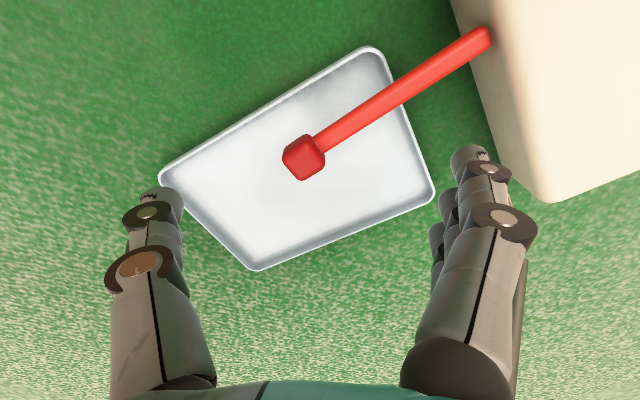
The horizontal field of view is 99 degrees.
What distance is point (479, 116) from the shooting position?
17.0 centimetres

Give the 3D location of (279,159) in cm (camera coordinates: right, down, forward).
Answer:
(-2.7, -2.7, 18.4)

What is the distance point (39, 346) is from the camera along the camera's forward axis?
0.328m

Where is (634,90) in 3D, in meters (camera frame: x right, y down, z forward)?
(0.130, -0.045, 0.114)

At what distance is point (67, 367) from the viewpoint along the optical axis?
1.175 feet

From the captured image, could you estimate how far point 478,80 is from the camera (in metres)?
0.147

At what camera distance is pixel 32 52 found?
5.93 inches

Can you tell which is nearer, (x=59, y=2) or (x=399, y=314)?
(x=59, y=2)

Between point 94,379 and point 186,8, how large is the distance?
1.585 ft

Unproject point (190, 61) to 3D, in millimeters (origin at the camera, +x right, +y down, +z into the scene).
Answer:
(-72, -77, 153)

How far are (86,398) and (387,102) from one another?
589mm

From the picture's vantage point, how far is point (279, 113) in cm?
16.6

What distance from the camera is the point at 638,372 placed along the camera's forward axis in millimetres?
364

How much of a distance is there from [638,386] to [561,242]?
1.216 feet

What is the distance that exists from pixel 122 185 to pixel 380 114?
187 millimetres

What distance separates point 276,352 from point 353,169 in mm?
265

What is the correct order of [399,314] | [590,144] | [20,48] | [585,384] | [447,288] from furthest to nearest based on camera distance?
1. [585,384]
2. [399,314]
3. [20,48]
4. [590,144]
5. [447,288]

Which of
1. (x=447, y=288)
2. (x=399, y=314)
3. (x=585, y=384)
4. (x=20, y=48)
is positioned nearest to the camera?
(x=447, y=288)

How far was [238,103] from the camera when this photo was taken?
16.6cm

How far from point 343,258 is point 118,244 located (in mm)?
192

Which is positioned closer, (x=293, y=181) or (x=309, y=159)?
(x=309, y=159)

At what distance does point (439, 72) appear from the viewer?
0.119 meters

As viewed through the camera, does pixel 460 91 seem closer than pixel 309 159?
No
